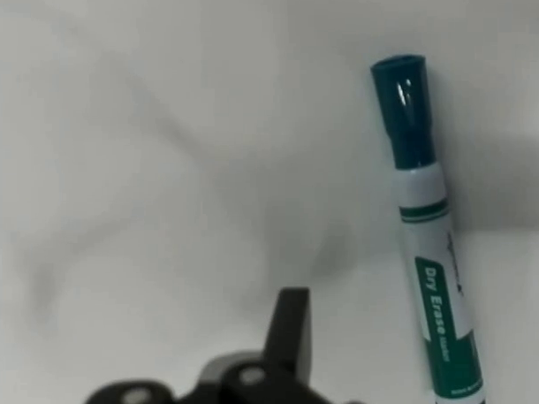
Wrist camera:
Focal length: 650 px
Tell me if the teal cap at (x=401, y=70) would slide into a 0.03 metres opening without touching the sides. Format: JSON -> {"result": true}
